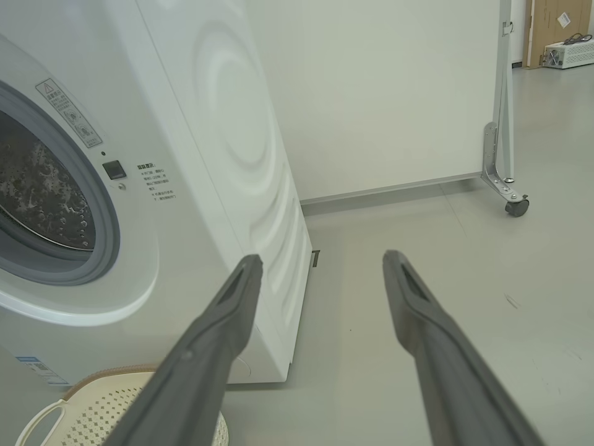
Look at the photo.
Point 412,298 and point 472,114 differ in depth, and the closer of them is point 412,298.
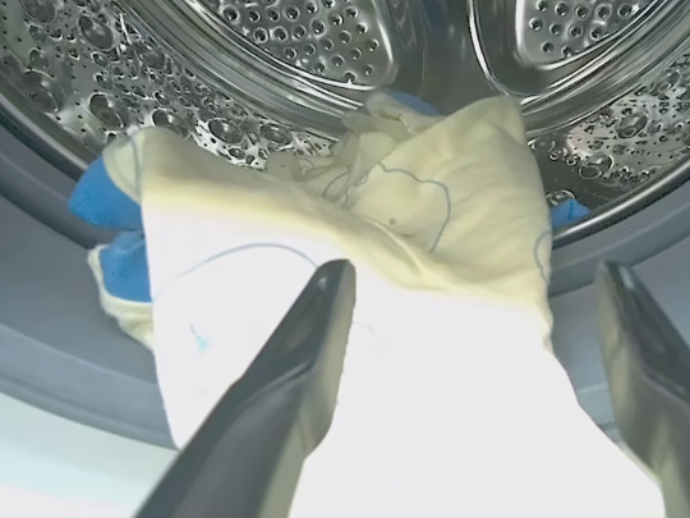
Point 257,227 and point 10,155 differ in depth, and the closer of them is point 257,227.
